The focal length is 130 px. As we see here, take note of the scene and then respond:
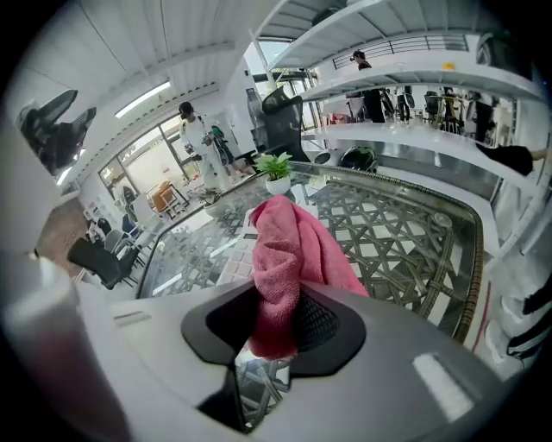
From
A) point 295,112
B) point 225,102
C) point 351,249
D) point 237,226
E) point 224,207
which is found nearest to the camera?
point 351,249

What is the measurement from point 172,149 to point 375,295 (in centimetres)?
516.9

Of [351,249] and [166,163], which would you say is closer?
[351,249]

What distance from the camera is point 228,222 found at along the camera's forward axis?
329 mm

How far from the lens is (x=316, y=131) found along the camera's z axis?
3.825 ft

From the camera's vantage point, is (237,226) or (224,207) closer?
(237,226)

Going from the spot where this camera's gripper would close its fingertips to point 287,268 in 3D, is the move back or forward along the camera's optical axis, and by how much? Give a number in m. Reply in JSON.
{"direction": "back", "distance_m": 0.021}

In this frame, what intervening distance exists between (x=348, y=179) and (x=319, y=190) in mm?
78

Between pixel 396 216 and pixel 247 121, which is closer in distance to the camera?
pixel 396 216

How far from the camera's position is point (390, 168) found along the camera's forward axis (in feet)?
3.417

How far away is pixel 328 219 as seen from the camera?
219 millimetres

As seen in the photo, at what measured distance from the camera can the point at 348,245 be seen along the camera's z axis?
166 millimetres

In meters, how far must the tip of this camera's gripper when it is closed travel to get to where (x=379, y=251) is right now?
0.147

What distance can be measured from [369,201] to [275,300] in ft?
0.783

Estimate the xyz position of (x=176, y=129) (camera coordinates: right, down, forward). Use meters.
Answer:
(-3.179, -2.763, 3.053)

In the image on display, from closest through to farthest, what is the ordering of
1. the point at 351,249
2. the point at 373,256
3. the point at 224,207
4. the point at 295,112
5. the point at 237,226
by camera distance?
the point at 373,256 → the point at 351,249 → the point at 237,226 → the point at 224,207 → the point at 295,112

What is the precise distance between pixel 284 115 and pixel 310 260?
49.47 inches

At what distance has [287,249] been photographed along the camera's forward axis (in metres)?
0.099

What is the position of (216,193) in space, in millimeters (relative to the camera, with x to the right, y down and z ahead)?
(-157, -57, 319)

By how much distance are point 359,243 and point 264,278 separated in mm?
149

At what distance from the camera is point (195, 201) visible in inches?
124.77

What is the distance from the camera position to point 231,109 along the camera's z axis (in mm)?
3308

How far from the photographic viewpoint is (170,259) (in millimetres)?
276

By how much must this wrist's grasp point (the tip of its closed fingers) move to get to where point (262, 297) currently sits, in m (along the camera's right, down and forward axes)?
(-0.002, 0.003, -0.026)

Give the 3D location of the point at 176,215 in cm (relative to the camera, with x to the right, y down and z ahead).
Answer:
(-249.0, -0.6, 276.9)

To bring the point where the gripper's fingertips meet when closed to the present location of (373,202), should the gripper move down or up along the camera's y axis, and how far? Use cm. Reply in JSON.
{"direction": "up", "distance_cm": 7.8}

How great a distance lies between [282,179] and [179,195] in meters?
3.653
